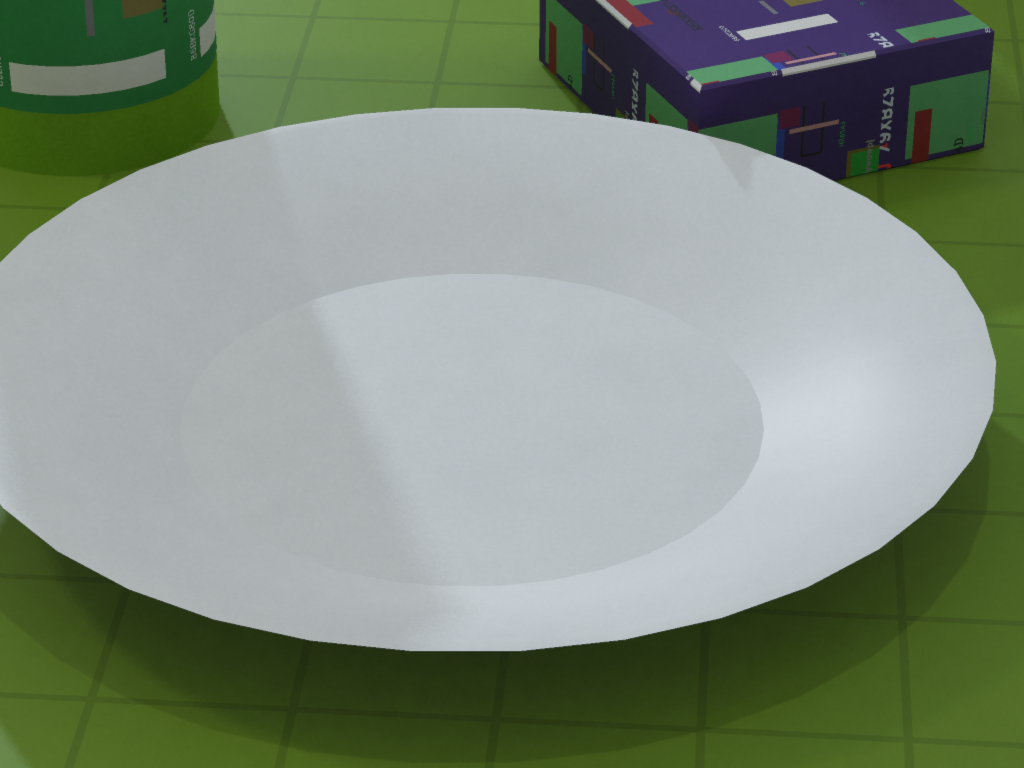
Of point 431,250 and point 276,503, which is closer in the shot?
point 276,503

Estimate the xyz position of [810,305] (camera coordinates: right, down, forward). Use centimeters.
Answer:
(5.8, -1.5, 58.0)

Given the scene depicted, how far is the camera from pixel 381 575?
0.516m

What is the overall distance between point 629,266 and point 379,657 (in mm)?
130

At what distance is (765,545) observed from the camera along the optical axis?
1.669 feet

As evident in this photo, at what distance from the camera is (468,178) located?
620mm

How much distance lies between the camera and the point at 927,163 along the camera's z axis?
655 mm

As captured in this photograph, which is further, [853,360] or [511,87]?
[511,87]

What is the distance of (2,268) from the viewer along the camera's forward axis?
1.881ft

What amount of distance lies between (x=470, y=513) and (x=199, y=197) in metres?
0.110

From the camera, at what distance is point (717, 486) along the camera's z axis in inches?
21.25

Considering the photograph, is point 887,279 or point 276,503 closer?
point 276,503

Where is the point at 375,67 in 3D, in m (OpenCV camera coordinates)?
(-0.032, -0.073, 0.696)

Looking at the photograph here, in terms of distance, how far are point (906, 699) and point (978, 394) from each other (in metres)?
0.067

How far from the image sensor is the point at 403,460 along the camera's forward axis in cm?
54.7

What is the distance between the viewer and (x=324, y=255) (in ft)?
1.983

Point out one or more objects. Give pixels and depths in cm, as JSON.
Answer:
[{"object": "plate", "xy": [480, 379], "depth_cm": 57.1}]
